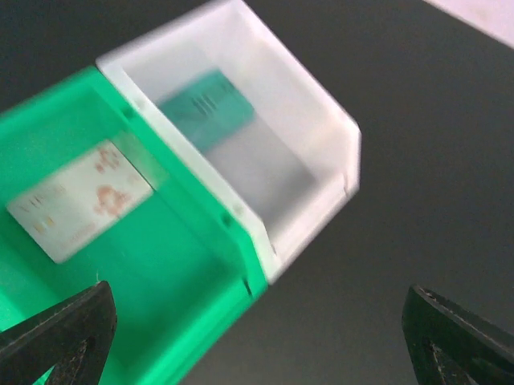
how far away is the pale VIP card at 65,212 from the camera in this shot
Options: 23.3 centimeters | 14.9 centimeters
23.3 centimeters
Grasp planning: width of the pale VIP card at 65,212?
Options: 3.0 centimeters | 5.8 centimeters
5.8 centimeters
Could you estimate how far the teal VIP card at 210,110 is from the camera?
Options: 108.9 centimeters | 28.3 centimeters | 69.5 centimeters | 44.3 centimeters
28.3 centimeters
